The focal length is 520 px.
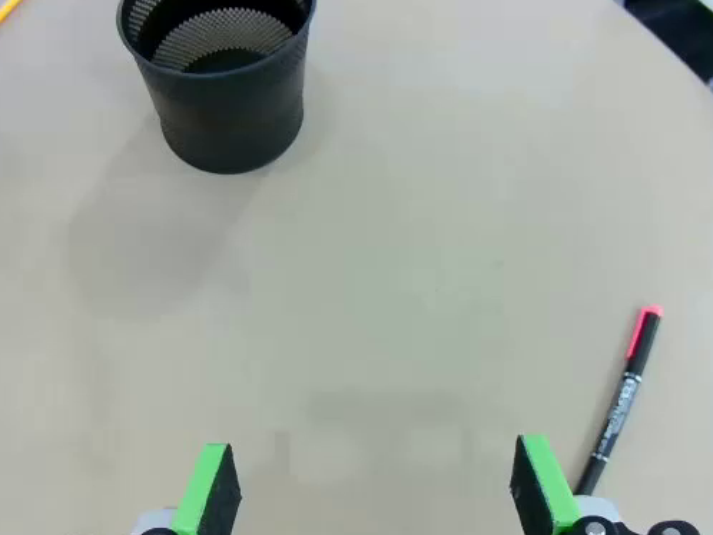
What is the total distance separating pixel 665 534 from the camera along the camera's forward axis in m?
0.08

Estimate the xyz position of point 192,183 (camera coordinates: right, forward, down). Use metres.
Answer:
(-0.090, 0.274, -0.047)

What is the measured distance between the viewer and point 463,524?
0.25 metres

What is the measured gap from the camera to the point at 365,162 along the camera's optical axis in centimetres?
29.0

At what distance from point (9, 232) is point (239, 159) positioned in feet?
0.47

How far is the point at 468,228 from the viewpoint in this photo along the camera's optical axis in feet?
0.95

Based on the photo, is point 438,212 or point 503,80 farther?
point 503,80

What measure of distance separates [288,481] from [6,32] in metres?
0.35

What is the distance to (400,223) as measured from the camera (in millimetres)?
285

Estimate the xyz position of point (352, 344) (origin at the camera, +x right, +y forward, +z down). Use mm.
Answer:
(-2, 268, 40)

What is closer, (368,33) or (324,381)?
(324,381)

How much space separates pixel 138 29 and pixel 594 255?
0.28 meters

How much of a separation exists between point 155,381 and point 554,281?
0.23 m

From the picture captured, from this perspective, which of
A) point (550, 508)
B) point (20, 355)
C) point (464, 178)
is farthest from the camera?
point (464, 178)

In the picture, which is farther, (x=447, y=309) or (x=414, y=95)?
(x=414, y=95)

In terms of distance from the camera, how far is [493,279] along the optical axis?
0.29 metres

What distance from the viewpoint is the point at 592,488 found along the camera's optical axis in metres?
0.26

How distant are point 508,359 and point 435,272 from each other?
2.50 inches

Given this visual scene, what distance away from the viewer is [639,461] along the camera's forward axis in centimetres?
27.5

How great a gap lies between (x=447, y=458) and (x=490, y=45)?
263 millimetres

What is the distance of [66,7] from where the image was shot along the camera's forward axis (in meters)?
0.29

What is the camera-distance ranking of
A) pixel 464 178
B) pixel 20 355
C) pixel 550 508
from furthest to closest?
pixel 464 178
pixel 20 355
pixel 550 508

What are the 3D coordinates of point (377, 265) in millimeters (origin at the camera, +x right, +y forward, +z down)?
(11, 278, -1)
